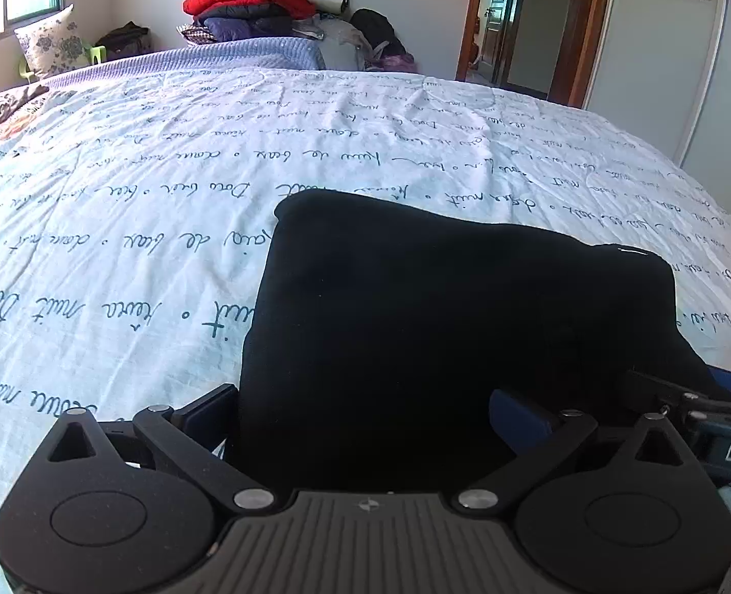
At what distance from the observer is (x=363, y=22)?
75.73 inches

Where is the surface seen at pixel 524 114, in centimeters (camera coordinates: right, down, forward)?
(26.8, -30.7, 54.8)

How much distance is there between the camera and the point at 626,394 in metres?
0.14

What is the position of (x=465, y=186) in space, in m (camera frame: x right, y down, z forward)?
(0.086, -0.095, 0.311)

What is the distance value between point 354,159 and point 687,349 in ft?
0.99

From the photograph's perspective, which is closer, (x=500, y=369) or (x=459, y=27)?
(x=500, y=369)

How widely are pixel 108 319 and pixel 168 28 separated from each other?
2.99 metres

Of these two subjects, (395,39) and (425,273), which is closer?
(425,273)

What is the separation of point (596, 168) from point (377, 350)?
43.0cm

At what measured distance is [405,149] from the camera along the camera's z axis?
1.179 feet

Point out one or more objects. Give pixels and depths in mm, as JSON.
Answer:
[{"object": "black pants", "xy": [423, 324], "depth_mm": 159}]

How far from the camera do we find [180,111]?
1.436ft

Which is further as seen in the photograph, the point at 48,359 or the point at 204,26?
the point at 204,26

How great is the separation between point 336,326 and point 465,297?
0.06 meters

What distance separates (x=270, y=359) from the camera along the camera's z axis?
0.470 ft

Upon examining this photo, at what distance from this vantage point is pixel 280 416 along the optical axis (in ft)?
0.42

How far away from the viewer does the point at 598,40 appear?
1.12 m

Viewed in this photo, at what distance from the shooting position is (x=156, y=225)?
0.776ft
